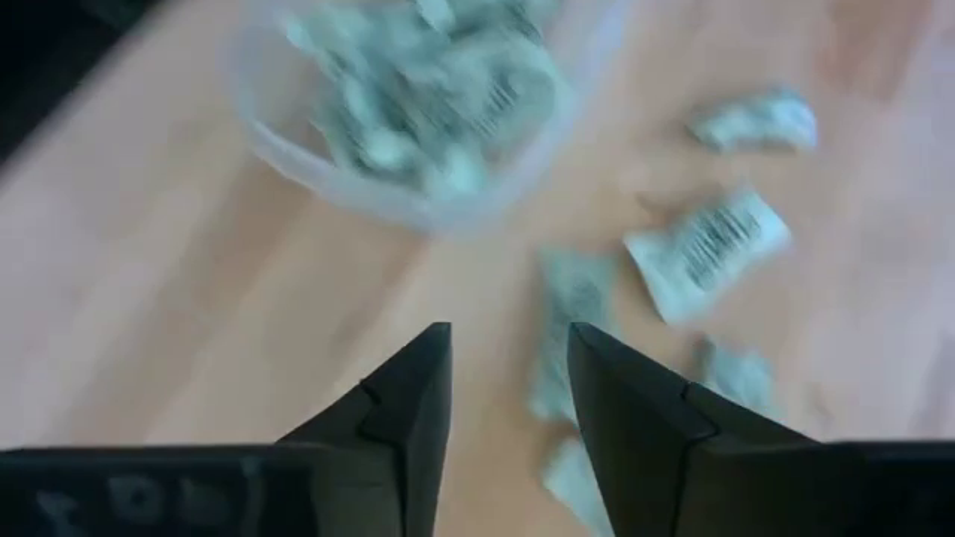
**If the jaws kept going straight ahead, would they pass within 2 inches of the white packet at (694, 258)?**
No

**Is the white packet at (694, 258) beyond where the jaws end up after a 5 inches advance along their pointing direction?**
No

